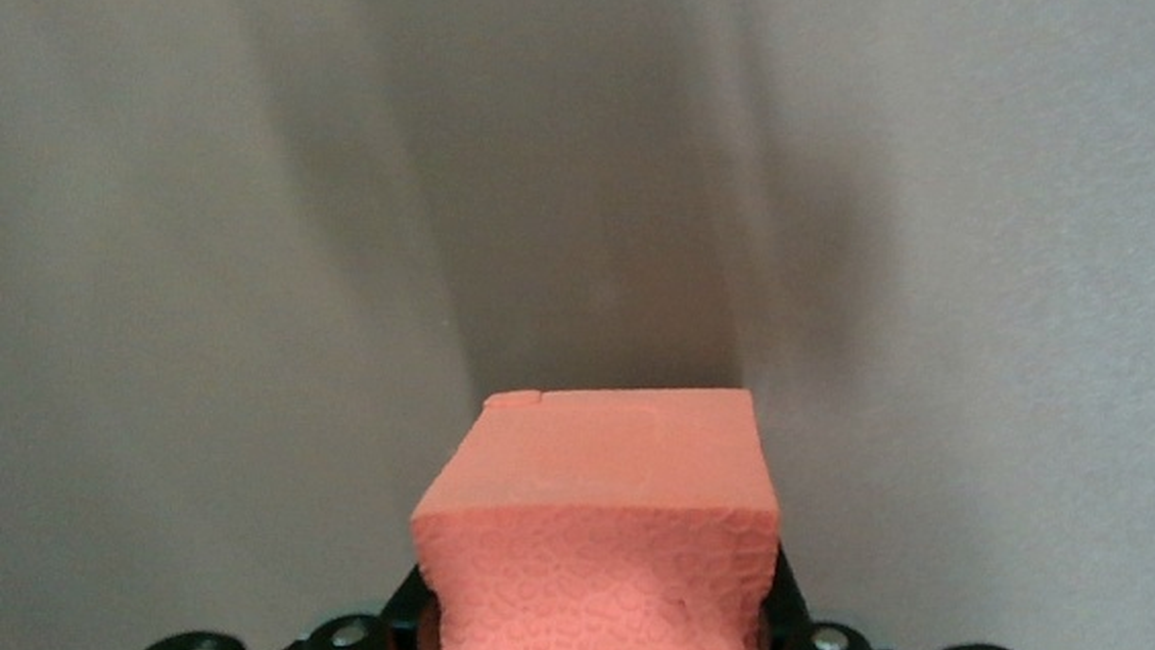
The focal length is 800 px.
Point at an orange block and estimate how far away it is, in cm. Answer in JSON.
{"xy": [597, 526], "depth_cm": 12.5}
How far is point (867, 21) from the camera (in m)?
0.157
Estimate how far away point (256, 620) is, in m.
0.260
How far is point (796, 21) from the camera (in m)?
0.160
